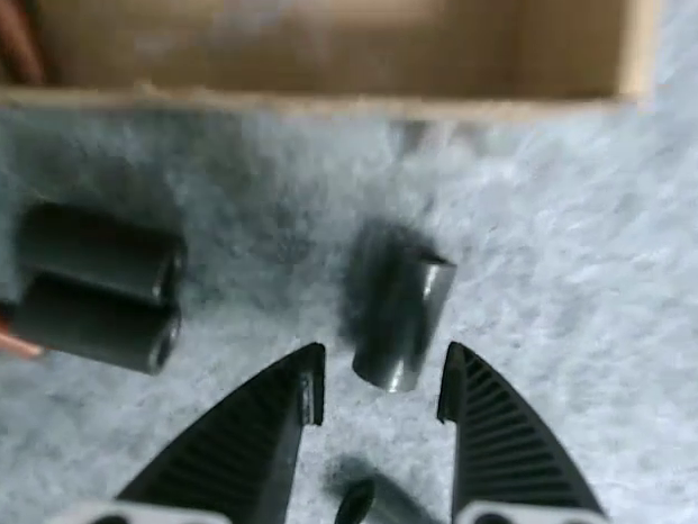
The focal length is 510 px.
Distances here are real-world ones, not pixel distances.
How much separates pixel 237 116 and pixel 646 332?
0.393 feet

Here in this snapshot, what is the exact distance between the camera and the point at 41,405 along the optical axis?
13.9 centimetres

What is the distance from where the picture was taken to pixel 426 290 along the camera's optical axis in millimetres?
119

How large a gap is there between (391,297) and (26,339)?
8.7 cm

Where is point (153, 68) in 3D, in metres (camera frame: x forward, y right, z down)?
(0.121, -0.046, -0.046)

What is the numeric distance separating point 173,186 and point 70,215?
2.4cm

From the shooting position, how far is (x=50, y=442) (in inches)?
5.54

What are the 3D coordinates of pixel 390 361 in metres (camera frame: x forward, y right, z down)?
(0.121, 0.010, 0.024)

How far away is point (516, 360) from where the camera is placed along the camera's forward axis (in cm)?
13.5

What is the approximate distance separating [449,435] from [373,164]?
7.7 centimetres

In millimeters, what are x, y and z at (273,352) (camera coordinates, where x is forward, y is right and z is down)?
(136, -20, 24)

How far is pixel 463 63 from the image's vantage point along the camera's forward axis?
121 millimetres

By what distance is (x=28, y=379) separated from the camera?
0.138 m

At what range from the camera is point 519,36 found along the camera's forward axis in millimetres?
119

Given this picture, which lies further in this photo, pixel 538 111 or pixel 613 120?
pixel 613 120

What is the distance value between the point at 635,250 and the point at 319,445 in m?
0.099

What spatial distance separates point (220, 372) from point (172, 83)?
74 millimetres

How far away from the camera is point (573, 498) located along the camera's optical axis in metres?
0.077

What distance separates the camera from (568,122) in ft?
0.410

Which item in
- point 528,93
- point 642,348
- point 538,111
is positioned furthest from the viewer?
point 642,348

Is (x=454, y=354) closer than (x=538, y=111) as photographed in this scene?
No

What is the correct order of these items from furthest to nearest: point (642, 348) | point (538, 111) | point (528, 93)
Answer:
point (642, 348)
point (528, 93)
point (538, 111)
